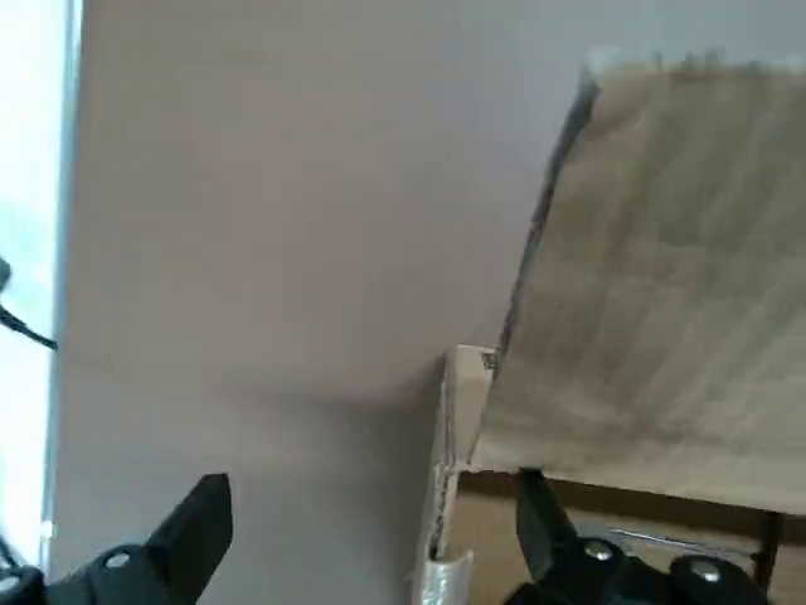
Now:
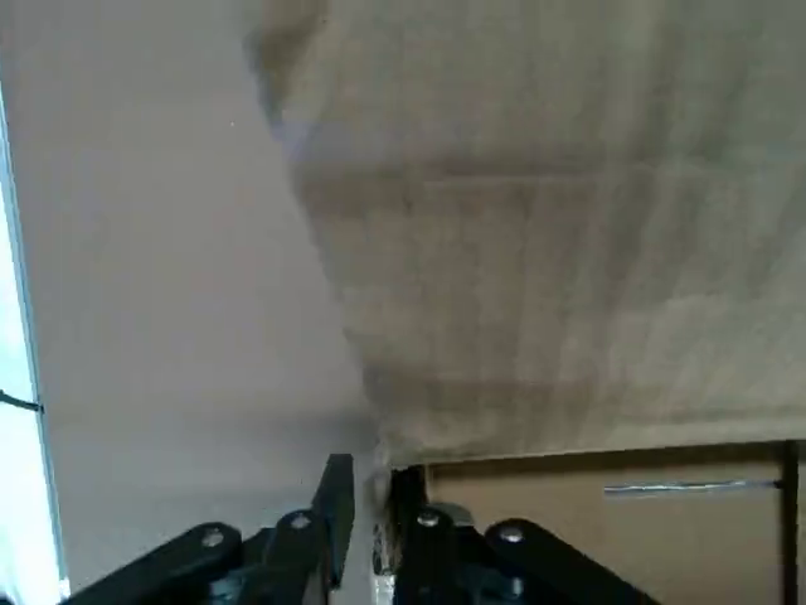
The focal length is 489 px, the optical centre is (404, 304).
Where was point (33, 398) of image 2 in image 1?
[51, 335]
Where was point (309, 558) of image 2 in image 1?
on the gripper
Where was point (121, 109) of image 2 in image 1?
[193, 79]
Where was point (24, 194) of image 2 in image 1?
[83, 142]
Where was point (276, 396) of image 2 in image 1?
[288, 379]
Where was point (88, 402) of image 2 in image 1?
[105, 351]
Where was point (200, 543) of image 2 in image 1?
on the gripper
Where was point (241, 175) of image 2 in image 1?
[295, 165]
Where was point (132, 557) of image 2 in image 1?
[118, 507]
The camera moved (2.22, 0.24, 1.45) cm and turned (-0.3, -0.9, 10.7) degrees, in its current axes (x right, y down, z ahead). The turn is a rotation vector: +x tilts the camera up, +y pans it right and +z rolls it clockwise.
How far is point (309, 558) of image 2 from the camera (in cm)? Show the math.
Match in image 1: it moves with the camera, so can't triangulate
Estimated depth ≈ 10.3 cm
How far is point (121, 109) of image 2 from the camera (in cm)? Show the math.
Match in image 1: (193, 79)
Lens distortion: small
With the camera's turn undone = (193, 79) rotated by (0.3, 0.9, -10.7) degrees = (164, 120)
Shift in x = 164 - 121 = 43 px
Pixels from centre = 164 - 404 = -240 px
Depth = (focal length · move right - pixels from centre · move ahead) / shift = (489 · 2.22 - (-240) · 1.45) / 43 = (1085.58 - (-348)) / 43 = 1433.58 / 43 = 33.3 cm
